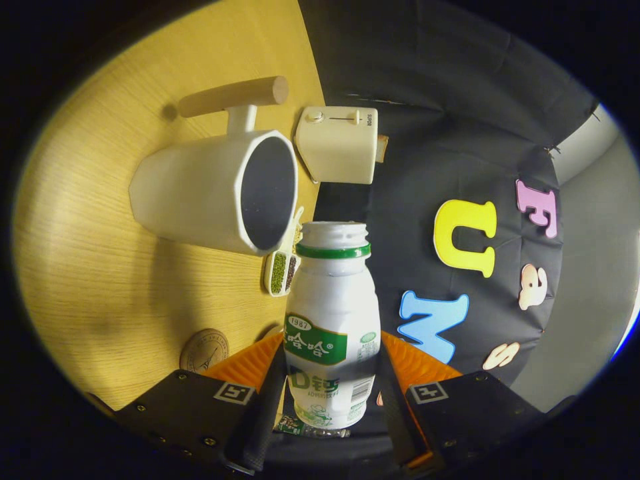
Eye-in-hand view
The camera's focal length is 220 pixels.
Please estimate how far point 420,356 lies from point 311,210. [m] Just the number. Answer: 0.633
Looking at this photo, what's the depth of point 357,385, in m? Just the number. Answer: 0.101
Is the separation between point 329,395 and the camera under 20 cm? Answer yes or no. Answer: yes
